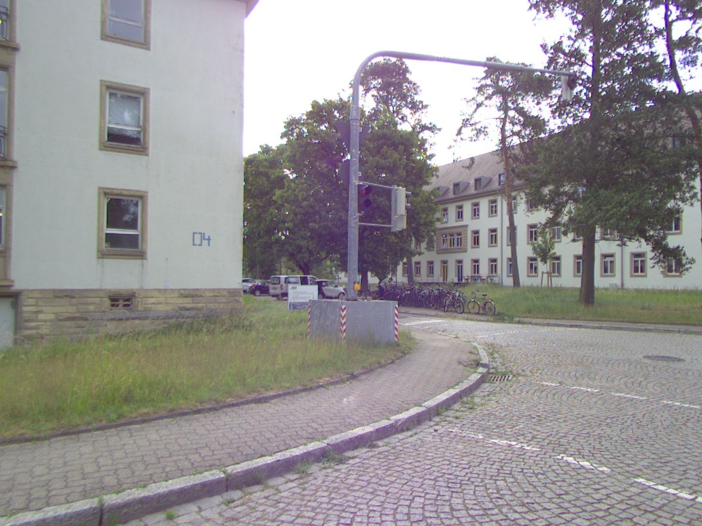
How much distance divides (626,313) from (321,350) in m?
15.3

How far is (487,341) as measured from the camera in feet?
42.0

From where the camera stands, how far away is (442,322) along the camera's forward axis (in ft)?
57.2

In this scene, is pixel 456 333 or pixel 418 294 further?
pixel 418 294

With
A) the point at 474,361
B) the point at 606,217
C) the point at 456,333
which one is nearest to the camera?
the point at 474,361

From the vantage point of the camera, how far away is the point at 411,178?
34.0 metres

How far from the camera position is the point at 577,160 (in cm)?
2079

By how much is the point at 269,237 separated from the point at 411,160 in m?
23.8

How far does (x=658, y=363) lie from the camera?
9.16 metres

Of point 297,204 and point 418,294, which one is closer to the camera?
point 418,294

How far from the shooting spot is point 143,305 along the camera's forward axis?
1737 cm

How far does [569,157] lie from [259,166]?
1531 inches

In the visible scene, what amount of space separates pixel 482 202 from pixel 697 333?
50029 millimetres

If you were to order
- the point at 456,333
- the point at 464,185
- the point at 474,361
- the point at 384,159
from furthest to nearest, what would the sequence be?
the point at 464,185
the point at 384,159
the point at 456,333
the point at 474,361

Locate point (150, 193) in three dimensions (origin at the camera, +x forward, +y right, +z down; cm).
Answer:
(1754, -691, -231)

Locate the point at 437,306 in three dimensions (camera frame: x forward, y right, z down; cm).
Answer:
(2548, 435, 209)

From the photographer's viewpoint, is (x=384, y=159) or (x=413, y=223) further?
(x=413, y=223)

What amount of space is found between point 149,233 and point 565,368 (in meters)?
14.0

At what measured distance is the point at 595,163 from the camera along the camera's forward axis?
2074 centimetres

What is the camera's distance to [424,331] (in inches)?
582

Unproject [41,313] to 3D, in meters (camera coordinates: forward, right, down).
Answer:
(15.81, -9.67, 1.50)

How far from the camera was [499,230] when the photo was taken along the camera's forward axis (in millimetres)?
60634

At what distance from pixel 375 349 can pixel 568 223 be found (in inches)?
512
